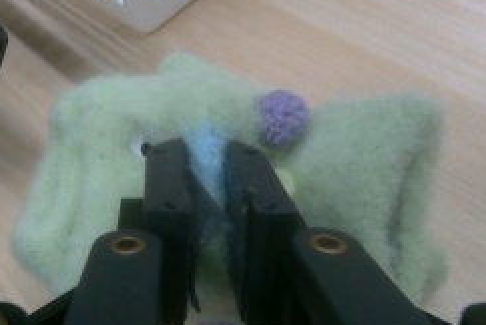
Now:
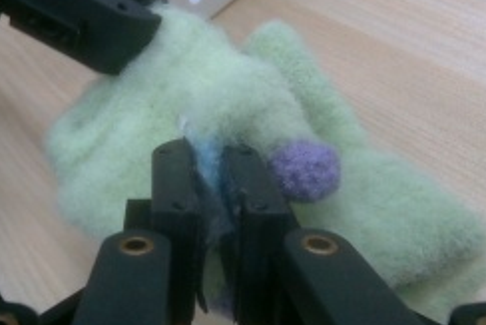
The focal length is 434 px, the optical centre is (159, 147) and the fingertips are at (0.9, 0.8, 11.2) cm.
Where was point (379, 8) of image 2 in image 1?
[344, 7]
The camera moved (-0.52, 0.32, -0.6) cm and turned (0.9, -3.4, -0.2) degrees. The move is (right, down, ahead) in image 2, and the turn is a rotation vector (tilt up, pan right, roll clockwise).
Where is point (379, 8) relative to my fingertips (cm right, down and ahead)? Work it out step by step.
In image 1: (344, 7)
Lens distortion: small
Corrected for the turn = (344, 7) rotated by (-0.9, 3.4, 0.2) degrees = (375, 11)
Disparity in x = 375 - 379 = -4 px, too small to triangulate
Estimated depth ≈ 20.0 cm
Right of the camera = (x - centre x) × depth / focal length = (379 - 159) × 20.0 / 434 = 10.1 cm
Down from the camera = (y - centre y) × depth / focal length = (8 - 147) × 20.0 / 434 = -6.4 cm
From the fingertips = (right, down, depth) - fingertips = (10.1, -6.4, 20.0) - (0.9, 0.8, 11.2) = (9.2, -7.2, 8.8) cm
If I closed now, would that point be between the fingertips? no
